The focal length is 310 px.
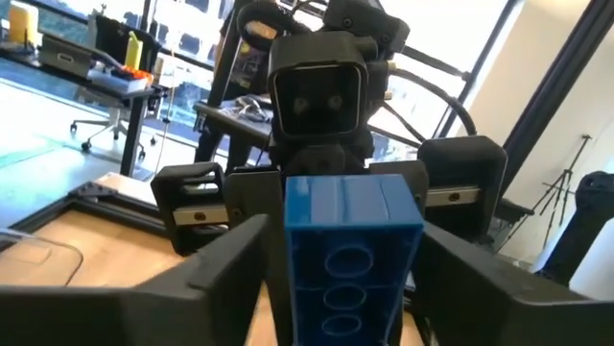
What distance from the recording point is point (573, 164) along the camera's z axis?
3.210 m

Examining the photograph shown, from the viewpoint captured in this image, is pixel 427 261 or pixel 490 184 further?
pixel 490 184

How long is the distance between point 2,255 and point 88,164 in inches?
92.48

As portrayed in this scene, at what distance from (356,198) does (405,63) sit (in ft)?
11.655

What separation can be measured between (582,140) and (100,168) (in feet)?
14.822

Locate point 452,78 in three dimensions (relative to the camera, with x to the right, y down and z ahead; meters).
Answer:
(1.509, -1.031, 3.267)

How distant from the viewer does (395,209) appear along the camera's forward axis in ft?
0.274

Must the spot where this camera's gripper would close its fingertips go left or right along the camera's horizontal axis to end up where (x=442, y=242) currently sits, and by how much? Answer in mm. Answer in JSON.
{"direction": "right", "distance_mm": 25}

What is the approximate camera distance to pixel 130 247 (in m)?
0.547

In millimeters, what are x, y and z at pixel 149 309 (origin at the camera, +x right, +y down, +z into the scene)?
(-22, 18, 41)

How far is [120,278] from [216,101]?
757 millimetres

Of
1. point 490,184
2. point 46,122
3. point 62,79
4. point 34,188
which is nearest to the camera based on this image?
point 490,184

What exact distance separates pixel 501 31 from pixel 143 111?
3.250m

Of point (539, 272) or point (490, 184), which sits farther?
point (539, 272)

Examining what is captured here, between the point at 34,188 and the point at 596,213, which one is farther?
the point at 34,188

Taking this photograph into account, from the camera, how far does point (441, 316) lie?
0.268 ft

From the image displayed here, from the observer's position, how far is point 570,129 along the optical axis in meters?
3.116

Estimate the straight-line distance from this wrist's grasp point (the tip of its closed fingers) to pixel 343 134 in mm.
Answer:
81

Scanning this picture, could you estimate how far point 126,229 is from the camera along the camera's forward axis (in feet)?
1.915

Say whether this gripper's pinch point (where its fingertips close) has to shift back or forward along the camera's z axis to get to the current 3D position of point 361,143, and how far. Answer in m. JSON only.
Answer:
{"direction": "forward", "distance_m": 0.073}

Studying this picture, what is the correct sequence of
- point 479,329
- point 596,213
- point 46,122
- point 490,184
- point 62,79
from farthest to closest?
point 46,122
point 62,79
point 596,213
point 490,184
point 479,329

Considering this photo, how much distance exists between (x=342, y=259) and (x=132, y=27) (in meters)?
2.695

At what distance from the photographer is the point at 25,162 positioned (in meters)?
2.127

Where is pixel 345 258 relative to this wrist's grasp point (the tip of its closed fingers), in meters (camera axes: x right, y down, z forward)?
(0.000, 0.004, -0.022)

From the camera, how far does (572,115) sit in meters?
3.077

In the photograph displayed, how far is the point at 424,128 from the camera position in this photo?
3461 mm

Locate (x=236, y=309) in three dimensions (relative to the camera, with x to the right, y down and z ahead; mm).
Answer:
(-18, 32, 74)
